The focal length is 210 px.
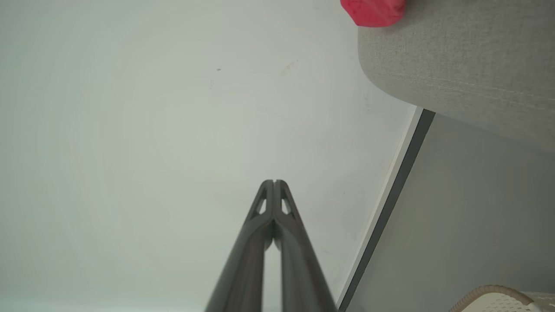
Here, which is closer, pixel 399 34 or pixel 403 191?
pixel 399 34

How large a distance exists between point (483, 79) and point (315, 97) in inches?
16.20

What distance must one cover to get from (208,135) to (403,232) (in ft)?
2.246

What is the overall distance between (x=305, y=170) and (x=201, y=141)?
1.022 ft

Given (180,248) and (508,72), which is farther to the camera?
(180,248)

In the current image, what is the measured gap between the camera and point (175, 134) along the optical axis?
0.564 metres

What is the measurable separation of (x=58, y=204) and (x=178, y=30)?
64.3cm

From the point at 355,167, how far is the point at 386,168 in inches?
4.18

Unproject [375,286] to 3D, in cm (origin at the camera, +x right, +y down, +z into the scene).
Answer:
(38.5, 45.3, 81.6)

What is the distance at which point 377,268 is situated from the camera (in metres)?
0.813

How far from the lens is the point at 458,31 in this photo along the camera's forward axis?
0.170 metres

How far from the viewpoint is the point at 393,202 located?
0.739 m

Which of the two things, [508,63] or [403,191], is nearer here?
[508,63]

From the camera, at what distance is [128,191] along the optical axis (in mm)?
627

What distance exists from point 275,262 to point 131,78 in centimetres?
72.1

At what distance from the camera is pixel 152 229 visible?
0.703 m

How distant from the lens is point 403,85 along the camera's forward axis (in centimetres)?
28.2

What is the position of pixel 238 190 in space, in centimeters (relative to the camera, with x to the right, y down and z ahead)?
(-12.3, 6.0, 66.2)

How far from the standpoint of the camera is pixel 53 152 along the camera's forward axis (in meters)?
0.546

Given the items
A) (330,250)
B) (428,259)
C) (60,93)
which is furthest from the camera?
(330,250)

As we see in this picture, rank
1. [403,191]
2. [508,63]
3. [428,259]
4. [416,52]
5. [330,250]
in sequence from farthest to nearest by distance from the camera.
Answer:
[330,250] → [403,191] → [428,259] → [416,52] → [508,63]

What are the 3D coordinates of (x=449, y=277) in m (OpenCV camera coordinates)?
(0.436, 0.271, 0.516)

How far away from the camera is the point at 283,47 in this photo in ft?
1.610
